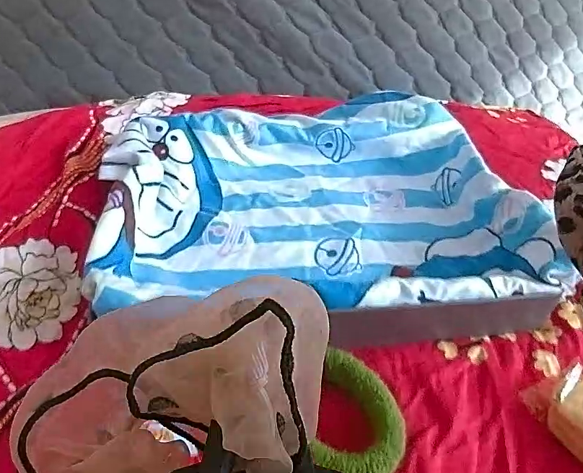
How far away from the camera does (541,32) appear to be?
631mm

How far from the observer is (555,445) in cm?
20.9

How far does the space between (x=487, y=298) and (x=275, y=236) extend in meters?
0.156

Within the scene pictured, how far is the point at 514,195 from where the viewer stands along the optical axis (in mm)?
311

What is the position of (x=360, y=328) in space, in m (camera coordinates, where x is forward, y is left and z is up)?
(0.249, -0.040, -0.052)

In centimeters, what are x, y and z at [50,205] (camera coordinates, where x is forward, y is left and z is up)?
(33.9, 20.2, 3.3)

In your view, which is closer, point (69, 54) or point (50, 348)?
point (50, 348)

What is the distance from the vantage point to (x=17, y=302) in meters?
0.264

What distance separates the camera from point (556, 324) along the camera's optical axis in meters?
0.282

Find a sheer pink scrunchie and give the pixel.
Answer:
(182, 399)

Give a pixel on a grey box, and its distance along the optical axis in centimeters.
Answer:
[449,320], 25.9 centimeters

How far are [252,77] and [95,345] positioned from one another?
0.559 m

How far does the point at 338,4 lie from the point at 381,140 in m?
0.299

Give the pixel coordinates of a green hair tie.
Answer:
(377, 419)

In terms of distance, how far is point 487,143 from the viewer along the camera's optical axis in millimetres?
482

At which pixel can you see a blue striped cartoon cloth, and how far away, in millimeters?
(326, 205), 365 millimeters

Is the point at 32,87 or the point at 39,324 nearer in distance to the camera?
the point at 39,324

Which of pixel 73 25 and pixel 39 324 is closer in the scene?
pixel 39 324

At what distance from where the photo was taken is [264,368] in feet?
0.327

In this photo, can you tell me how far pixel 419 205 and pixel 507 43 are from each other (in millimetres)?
473

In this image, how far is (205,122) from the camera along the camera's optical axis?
391 mm
